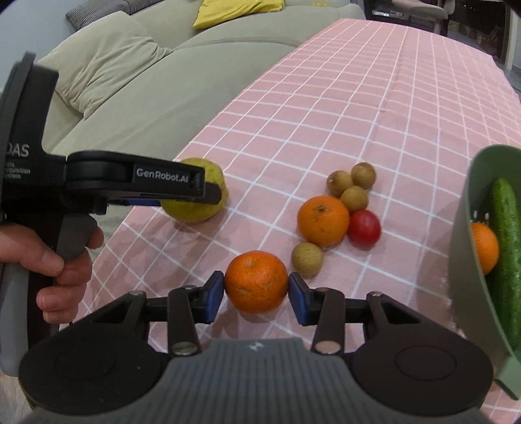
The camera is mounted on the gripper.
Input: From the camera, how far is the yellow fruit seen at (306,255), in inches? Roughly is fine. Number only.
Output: 7
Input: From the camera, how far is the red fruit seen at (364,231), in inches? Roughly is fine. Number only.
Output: 7
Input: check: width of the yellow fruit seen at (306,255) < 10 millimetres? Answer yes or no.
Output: no
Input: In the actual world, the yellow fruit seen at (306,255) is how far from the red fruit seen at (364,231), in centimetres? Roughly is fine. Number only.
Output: 5
